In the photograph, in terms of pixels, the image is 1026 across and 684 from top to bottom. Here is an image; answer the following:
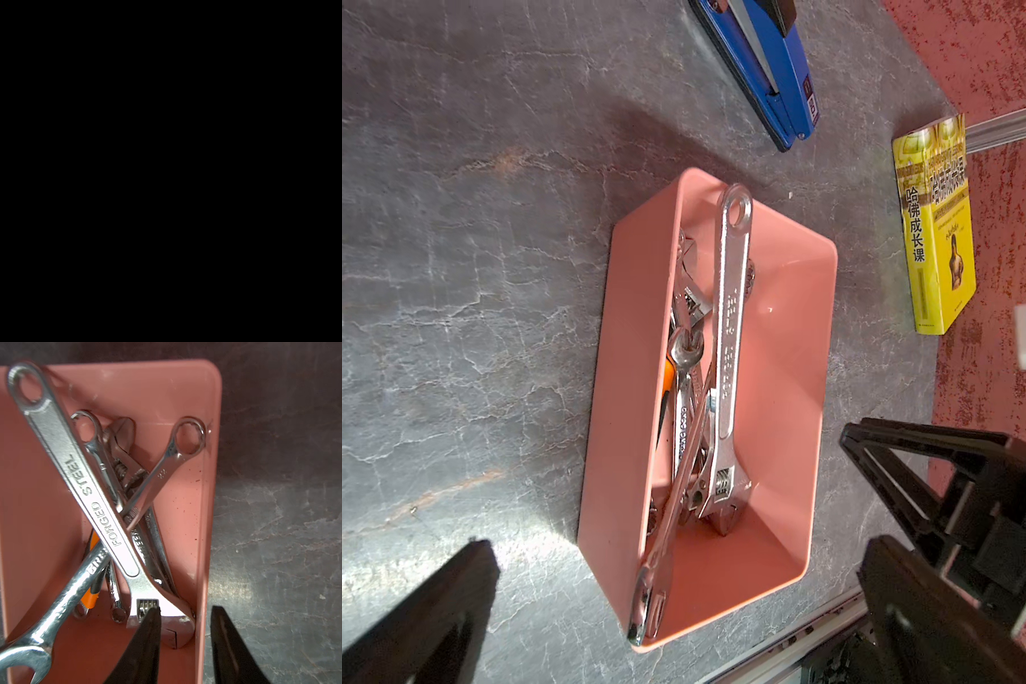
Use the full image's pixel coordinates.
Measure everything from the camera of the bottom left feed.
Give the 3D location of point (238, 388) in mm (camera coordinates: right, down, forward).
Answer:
(65, -112, 179)

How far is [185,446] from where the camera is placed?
0.620ft

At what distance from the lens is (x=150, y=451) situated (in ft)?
0.661

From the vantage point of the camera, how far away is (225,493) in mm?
194

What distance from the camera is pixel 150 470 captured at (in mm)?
204

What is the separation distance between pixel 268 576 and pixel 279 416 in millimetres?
149

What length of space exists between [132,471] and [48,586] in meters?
0.132

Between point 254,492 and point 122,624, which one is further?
point 122,624

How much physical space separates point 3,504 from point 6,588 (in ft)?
0.198

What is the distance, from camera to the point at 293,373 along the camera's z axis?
0.167m

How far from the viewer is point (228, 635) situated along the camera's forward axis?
0.243 ft

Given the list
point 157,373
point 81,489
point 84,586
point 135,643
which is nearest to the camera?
point 135,643

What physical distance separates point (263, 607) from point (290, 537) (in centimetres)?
7.7

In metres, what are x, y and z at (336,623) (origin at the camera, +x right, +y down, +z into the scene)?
(0.171, 0.106, 0.189)

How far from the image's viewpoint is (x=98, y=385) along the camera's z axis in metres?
0.141

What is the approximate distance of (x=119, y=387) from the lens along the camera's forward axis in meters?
0.142

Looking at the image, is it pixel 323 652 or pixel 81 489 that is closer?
pixel 81 489
